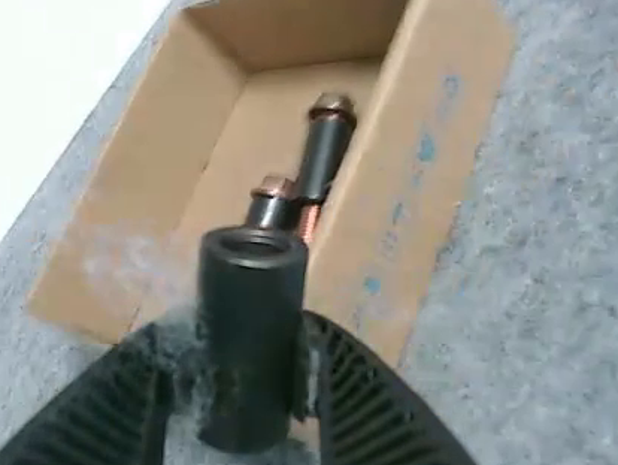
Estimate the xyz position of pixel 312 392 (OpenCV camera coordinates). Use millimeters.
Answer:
(1, 27, 115)

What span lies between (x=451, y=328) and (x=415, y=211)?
35 mm

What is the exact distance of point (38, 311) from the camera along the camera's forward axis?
0.265m

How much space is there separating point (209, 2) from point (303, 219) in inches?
4.41

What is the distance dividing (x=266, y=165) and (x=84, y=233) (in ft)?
0.268

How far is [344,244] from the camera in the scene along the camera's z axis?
180 mm

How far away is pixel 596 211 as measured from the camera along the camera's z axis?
0.185 meters

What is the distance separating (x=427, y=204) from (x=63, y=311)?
0.515 feet

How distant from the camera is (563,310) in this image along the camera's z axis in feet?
0.588

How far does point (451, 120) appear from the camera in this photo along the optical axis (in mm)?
209

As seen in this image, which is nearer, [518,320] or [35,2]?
[518,320]

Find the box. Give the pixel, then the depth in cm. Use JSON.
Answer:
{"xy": [426, 141], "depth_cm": 20.0}

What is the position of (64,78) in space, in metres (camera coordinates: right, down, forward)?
(-0.161, -0.101, 0.433)

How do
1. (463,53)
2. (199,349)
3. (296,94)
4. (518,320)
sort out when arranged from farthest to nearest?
(296,94) > (463,53) > (518,320) > (199,349)

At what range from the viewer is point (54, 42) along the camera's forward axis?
0.421m

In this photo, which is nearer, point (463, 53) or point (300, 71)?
point (463, 53)

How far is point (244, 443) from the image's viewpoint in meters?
0.120

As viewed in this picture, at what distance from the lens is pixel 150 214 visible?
298mm
